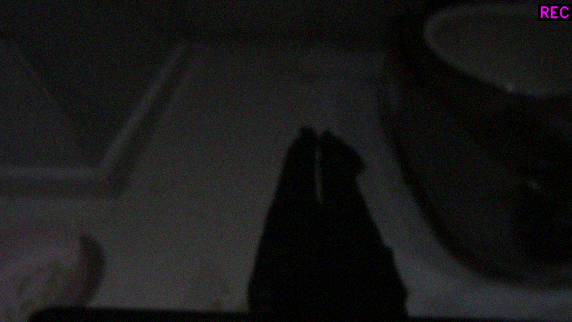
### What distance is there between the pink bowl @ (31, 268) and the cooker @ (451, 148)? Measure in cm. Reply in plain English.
From the pink bowl @ (31, 268) to the cooker @ (451, 148) it is 45.5 cm.

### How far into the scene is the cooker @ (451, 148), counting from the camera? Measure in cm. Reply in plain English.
The cooker @ (451, 148) is at a depth of 28.2 cm.

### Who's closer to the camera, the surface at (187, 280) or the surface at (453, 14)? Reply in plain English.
Between the surface at (187, 280) and the surface at (453, 14), the one closer to the camera is the surface at (187, 280).

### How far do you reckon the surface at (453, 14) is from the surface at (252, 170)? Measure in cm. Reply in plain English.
Measured point to point, the surface at (453, 14) and the surface at (252, 170) are 34.9 cm apart.

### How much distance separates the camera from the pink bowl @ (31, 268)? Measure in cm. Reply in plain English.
The pink bowl @ (31, 268) sits 31.2 cm from the camera.

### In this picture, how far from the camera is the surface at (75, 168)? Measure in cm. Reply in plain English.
The range from the camera to the surface at (75, 168) is 36.5 cm.

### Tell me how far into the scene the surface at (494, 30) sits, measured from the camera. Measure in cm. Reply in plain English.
Along the camera's viewing axis, the surface at (494, 30) is 41.2 cm out.

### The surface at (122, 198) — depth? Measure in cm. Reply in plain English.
Seen from the camera, the surface at (122, 198) lies at a depth of 38.8 cm.

